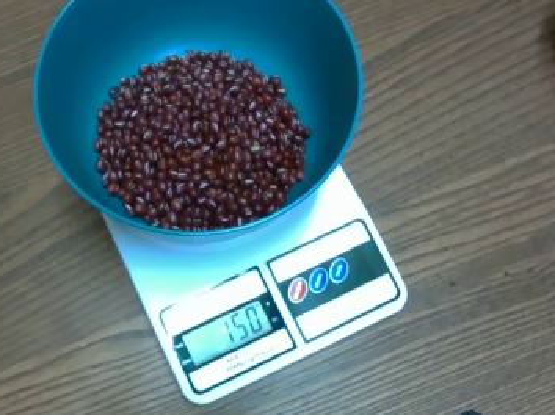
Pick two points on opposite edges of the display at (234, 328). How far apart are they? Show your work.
Physical size ≈ 5.2 cm
Edge pixels: (190, 351), (266, 313)
Size in the image = sqrt((266 - 190)^2 + (351 - 313)^2) = 85 px
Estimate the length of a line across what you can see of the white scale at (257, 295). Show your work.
Physical size ≈ 15.3 cm
Edge pixels: (148, 315), (368, 212)
Size in the image = sqrt((368 - 148)^2 + (315 - 212)^2) = 243 px
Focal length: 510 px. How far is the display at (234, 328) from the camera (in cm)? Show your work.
Depth = focal length * physical size / size in the image = 510 * 5.2 / 85 = 31.2 cm
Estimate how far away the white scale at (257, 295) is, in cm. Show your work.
Depth = focal length * physical size / size in the image = 510 * 15.3 / 243 = 32.1 cm
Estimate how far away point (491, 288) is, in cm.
32.9
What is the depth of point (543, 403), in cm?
31.1
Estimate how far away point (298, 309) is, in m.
0.314
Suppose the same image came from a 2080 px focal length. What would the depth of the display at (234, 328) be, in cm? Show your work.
Depth = focal length * physical size / size in the image = 2080 * 5.2 / 85 = 127.2 cm
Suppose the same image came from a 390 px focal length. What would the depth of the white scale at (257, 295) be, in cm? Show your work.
Depth = focal length * physical size / size in the image = 390 * 15.3 / 243 = 24.6 cm
